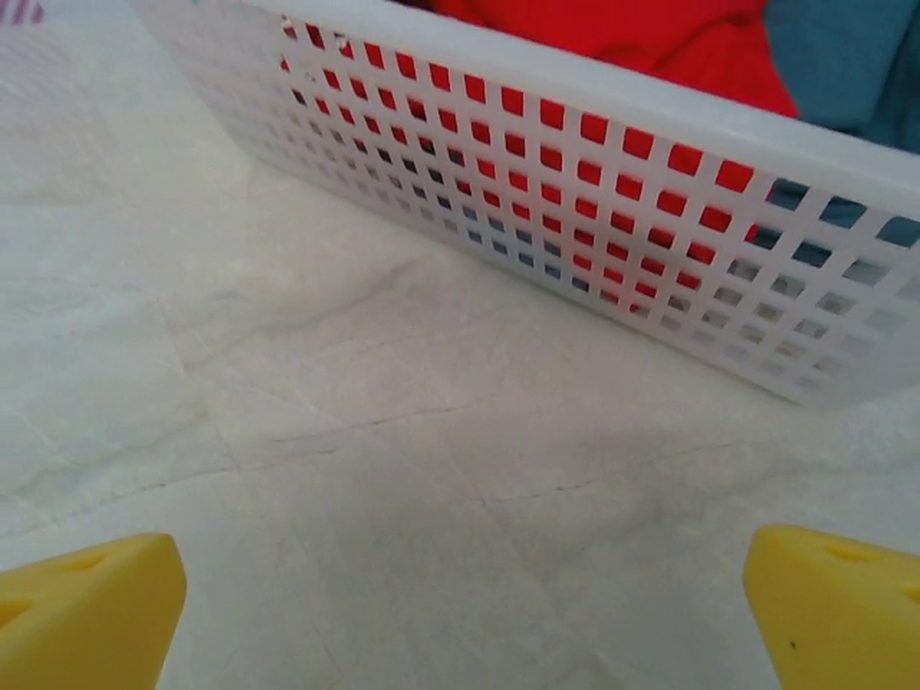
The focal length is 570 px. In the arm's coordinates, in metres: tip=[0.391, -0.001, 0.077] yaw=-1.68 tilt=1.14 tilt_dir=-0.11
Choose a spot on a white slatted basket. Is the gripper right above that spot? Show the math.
White slatted basket: at (575, 187)
Spot straight below the gripper: (462, 645)
Offset right in the picture ≈ 0.031 m
Offset up in the picture ≈ 0.094 m
Picture right, in the arm's axes = (cos(yaw), sin(yaw)) = (cos(-1.68), sin(-1.68)) = (-0.109, -0.994)
Picture up, in the arm's axes = (-sin(yaw), cos(yaw)) = (0.994, -0.109)
Move = offset right × picture right + offset up × picture up = 0.031 × (-0.109, -0.994) + 0.094 × (0.994, -0.109) = (0.090, -0.041) m
Target = tip + move = (0.391, -0.001) + (0.090, -0.041) = (0.481, -0.042) m
Length of the move = √(0.090² + (-0.041)²) = 0.099 m
Lined up (within 0.02 m)? 0.099 ≥ 0.02, so no
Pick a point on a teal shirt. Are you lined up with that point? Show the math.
Teal shirt: at (848, 58)
Spot straight below the gripper: (462, 645)
Offset right in the picture ≈ 0.153 m
Offset up in the picture ≈ 0.194 m
Picture right, in the arm's axes = (cos(yaw), sin(yaw)) = (cos(-1.68), sin(-1.68)) = (-0.109, -0.994)
Picture up, in the arm's axes = (-sin(yaw), cos(yaw)) = (0.994, -0.109)
Move = offset right × picture right + offset up × picture up = 0.153 × (-0.109, -0.994) + 0.194 × (0.994, -0.109) = (0.176, -0.173) m
Target = tip + move = (0.391, -0.001) + (0.176, -0.173) = (0.567, -0.174) m
Length of the move = √(0.176² + (-0.173)²) = 0.247 m
Lined up (within 0.02 m)? 0.247 ≥ 0.02, so no
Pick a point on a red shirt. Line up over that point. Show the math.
Red shirt: at (647, 36)
Spot straight below the gripper: (462, 645)
Offset right in the picture ≈ 0.057 m
Offset up in the picture ≈ 0.147 m
Picture right, in the arm's axes = (cos(yaw), sin(yaw)) = (cos(-1.68), sin(-1.68)) = (-0.109, -0.994)
Picture up, in the arm's axes = (-sin(yaw), cos(yaw)) = (0.994, -0.109)
Move = offset right × picture right + offset up × picture up = 0.057 × (-0.109, -0.994) + 0.147 × (0.994, -0.109) = (0.140, -0.073) m
Target = tip + move = (0.391, -0.001) + (0.140, -0.073) = (0.531, -0.074) m
Length of the move = √(0.140² + (-0.073)²) = 0.158 m
Lined up before the move (within 0.02 m)? 0.158 ≥ 0.02, so no
